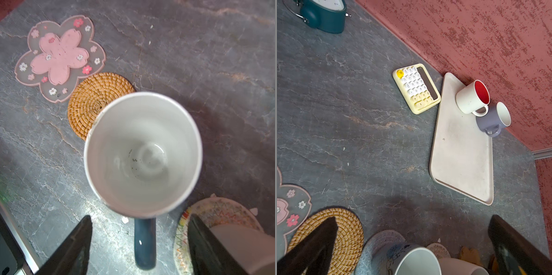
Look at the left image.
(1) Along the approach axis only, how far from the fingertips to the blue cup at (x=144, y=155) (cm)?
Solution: approximately 11.6 cm
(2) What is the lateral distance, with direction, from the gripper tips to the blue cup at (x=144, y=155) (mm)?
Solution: 11 mm right
